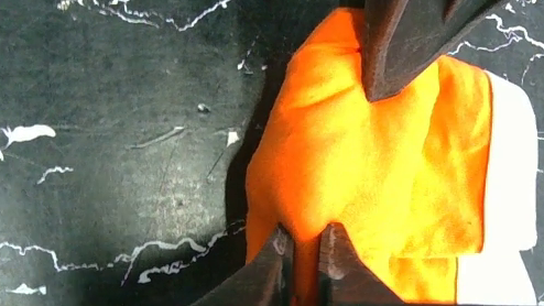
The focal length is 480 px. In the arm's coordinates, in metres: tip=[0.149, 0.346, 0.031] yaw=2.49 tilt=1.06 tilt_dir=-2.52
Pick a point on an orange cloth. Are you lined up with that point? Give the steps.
Orange cloth: pixel (373, 166)
Where the gripper would land, going straight down: (283, 232)
Error right in the image ≈ 0.018 m
Error up in the image ≈ 0.020 m
Image right, in the arm's axes = (cos(yaw), sin(yaw)) = (cos(2.49), sin(2.49)) = (-0.795, 0.606)
Image up, in the arm's axes = (-sin(yaw), cos(yaw)) = (-0.606, -0.795)
Move = error right × image right + error up × image up = 0.018 × (-0.795, 0.606) + 0.020 × (-0.606, -0.795) = (-0.026, -0.005) m
Goal = tip + move = (0.149, 0.346) + (-0.026, -0.005) = (0.123, 0.341) m
Distance to move = √((-0.026)² + (-0.005)²) = 0.026 m
Lined up (within 0.02 m)? 0.026 ≥ 0.02, so no
